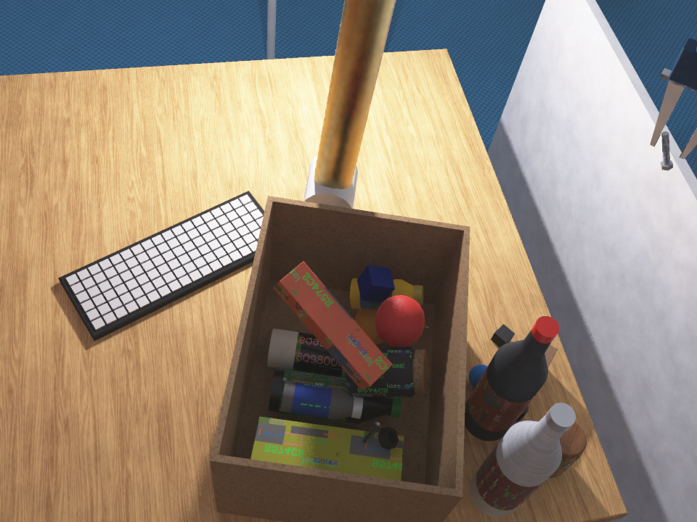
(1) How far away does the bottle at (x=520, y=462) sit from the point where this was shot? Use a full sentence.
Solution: From the viewpoint of this photo, the bottle at (x=520, y=462) is 95.4 cm away.
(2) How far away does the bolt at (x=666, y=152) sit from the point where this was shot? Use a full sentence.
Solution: From the viewpoint of this photo, the bolt at (x=666, y=152) is 108.2 cm away.
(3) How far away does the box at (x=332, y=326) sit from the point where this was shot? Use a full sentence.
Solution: From the viewpoint of this photo, the box at (x=332, y=326) is 101.4 cm away.
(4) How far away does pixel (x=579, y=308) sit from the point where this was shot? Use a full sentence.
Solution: From the viewpoint of this photo, pixel (x=579, y=308) is 162.9 cm away.
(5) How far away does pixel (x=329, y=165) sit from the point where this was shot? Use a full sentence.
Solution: From the viewpoint of this photo, pixel (x=329, y=165) is 114.8 cm away.
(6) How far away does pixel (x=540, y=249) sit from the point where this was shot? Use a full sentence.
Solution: From the viewpoint of this photo, pixel (x=540, y=249) is 177.8 cm away.
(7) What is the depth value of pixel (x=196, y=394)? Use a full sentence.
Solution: In this image, the depth of pixel (x=196, y=394) is roughly 116.9 cm.
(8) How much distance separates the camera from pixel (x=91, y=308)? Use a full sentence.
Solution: From where the picture was taken, pixel (x=91, y=308) is about 121.2 cm away.
